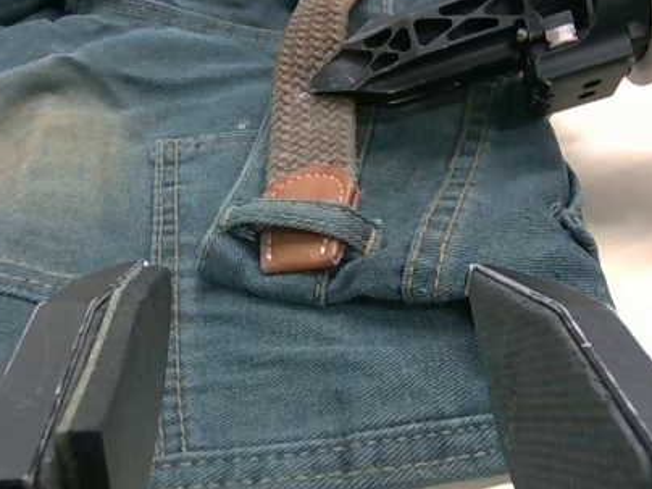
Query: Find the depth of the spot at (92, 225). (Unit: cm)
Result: Approximately 21.5 cm.
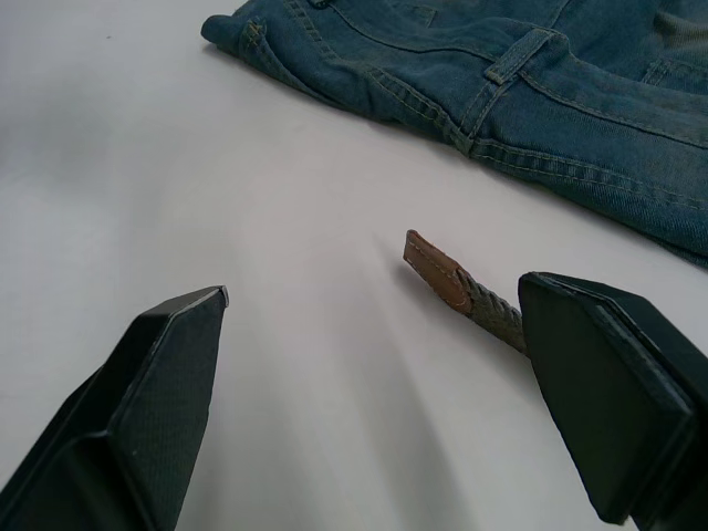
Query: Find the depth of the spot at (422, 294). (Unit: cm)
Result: Approximately 18.7 cm.
